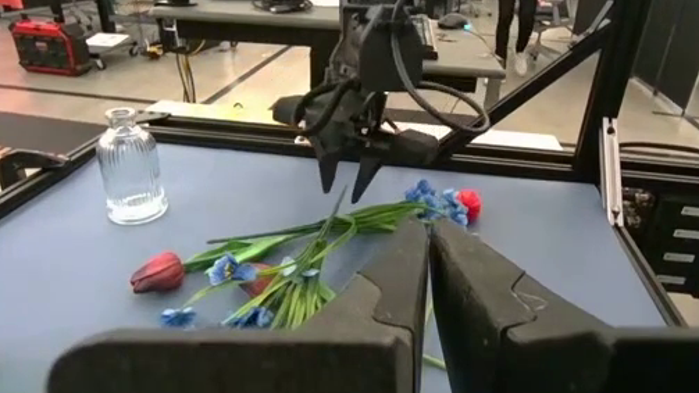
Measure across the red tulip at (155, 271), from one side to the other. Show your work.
True size ≈ 3.2 cm
Edge pixels: (152, 257), (161, 290)
Size in the image = √((161 − 152)² + (290 − 257)²) = 34 px
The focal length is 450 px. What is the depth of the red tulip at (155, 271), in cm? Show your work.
Depth = focal length × true size ÷ size in the image = 450 × 3.2 ÷ 34 = 42.4 cm
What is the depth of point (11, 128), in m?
2.620
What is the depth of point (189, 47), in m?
1.061
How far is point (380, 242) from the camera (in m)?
0.511
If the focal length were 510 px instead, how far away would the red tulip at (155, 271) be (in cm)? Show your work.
Depth = focal length × true size ÷ size in the image = 510 × 3.2 ÷ 34 = 48.0 cm
